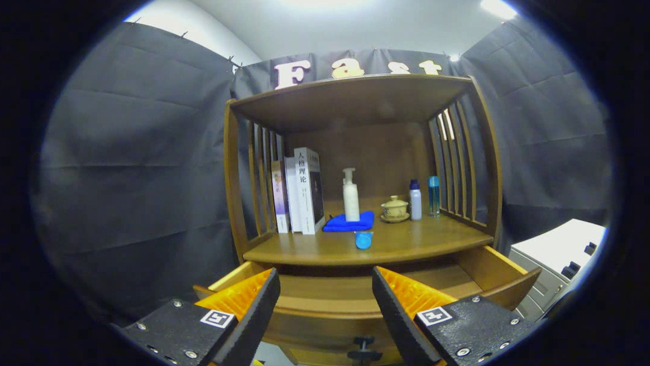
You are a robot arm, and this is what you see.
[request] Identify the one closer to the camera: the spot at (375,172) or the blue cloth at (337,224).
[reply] the blue cloth at (337,224)
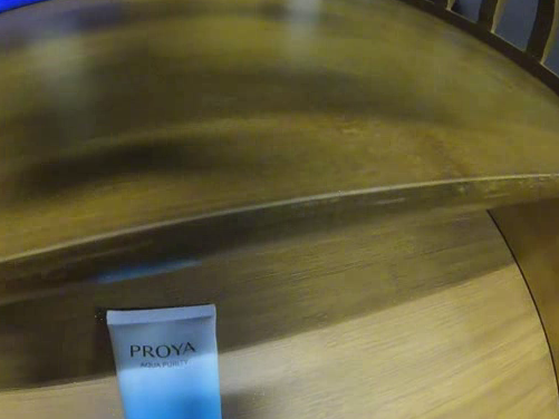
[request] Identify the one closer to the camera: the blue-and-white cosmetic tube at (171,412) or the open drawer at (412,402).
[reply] the blue-and-white cosmetic tube
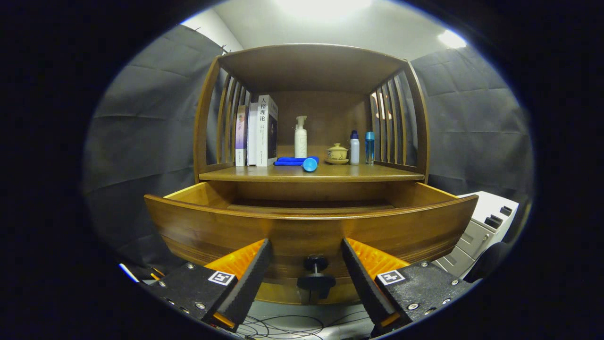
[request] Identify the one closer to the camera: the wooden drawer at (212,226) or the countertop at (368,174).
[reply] the wooden drawer
